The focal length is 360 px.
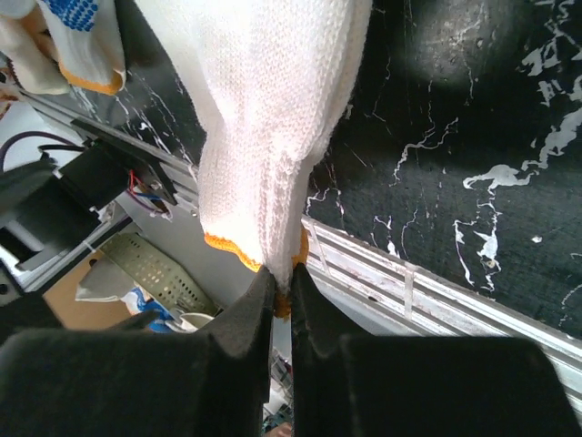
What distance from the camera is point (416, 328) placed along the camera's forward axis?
0.25 meters

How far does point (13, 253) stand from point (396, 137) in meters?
0.40

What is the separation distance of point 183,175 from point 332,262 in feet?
0.58

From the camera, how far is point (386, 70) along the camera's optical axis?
0.403 feet

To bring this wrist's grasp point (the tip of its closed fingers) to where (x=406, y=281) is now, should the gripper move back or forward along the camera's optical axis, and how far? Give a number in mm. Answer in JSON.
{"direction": "forward", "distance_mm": 66}

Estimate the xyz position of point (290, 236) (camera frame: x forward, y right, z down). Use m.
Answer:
(0.126, 0.000, 0.005)

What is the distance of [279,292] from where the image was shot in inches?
5.04

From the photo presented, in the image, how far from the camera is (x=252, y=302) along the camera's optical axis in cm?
9.7

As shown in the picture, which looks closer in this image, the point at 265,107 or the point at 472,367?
the point at 472,367

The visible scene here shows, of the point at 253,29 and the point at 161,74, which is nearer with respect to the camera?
the point at 253,29

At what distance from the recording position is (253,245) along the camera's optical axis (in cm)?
13.9

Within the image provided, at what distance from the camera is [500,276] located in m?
0.16

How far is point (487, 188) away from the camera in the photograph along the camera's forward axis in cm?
13.0

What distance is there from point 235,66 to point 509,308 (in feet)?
0.54

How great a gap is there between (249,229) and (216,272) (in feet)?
1.48

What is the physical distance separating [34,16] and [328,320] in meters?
0.34

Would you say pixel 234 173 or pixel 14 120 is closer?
pixel 234 173

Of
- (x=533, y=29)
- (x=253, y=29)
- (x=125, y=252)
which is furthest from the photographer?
(x=125, y=252)

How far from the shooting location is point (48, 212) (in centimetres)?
36.1

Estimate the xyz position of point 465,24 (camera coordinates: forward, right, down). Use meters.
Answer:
(0.097, 0.048, -0.054)

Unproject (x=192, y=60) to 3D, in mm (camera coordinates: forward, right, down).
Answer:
(160, -45, -73)

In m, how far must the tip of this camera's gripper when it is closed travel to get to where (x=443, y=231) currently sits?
0.07

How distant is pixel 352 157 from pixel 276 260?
0.07m

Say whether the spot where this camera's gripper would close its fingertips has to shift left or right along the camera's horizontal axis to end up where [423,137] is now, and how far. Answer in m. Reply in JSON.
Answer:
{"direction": "right", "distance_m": 0.052}

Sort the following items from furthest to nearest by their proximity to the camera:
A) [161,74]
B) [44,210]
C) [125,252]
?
[125,252] > [44,210] > [161,74]

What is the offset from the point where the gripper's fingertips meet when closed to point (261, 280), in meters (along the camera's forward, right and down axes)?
(-0.031, -0.008, 0.000)

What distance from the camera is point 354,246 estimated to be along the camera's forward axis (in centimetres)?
22.5
